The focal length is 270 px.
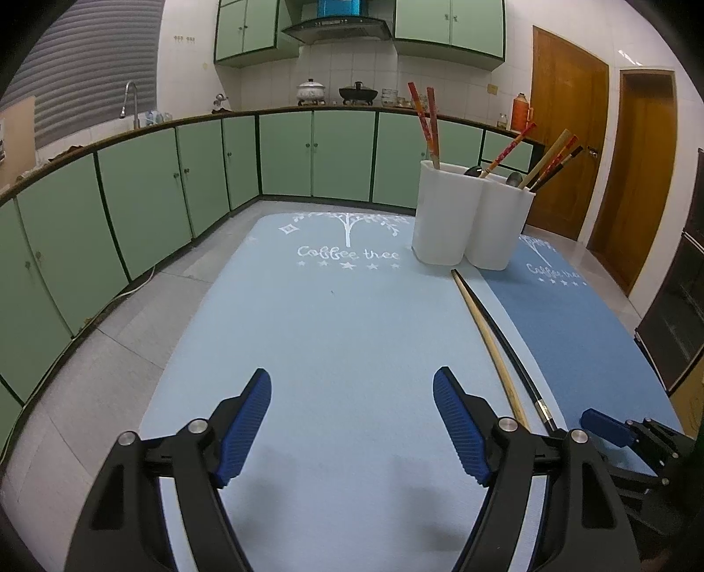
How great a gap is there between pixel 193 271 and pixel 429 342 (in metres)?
1.345

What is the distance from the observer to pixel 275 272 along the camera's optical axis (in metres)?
0.304

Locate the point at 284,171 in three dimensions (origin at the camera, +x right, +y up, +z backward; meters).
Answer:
(-0.534, 1.006, -1.916)

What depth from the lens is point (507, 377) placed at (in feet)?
0.631

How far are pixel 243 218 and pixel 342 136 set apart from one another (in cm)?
91.9

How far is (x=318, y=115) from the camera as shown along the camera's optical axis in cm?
159.2

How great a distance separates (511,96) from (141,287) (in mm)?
2985

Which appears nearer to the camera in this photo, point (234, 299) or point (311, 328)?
point (311, 328)

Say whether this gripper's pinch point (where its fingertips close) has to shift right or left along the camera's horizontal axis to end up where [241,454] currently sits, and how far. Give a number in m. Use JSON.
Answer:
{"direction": "left", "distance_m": 0.036}

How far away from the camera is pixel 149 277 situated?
3.793 ft

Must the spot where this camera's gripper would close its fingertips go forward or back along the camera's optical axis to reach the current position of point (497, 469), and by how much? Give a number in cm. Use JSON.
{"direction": "back", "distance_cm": 7.5}

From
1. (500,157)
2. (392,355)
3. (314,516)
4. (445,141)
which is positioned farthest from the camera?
(445,141)

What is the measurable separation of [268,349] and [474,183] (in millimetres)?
273

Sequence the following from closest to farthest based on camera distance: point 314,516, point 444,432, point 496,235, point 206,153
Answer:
1. point 314,516
2. point 444,432
3. point 496,235
4. point 206,153

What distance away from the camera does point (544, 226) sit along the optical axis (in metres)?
2.100

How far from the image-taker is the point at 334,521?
114mm

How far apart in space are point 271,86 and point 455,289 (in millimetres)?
2730

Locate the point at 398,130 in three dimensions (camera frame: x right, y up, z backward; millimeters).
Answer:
(311, 1136, -1547)

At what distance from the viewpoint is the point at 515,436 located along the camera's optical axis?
0.063m

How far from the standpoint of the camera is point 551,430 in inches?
5.90

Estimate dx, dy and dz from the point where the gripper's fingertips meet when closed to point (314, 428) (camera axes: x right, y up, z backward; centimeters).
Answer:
(-2.4, -5.0, -3.2)

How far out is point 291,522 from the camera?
111 mm

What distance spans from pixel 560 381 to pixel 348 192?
1954 mm

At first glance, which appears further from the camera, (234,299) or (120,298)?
(120,298)

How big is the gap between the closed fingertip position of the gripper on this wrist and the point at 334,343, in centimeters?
9.5

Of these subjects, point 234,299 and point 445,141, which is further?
point 445,141

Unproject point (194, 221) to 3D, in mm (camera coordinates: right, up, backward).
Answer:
(-936, 463, -1362)
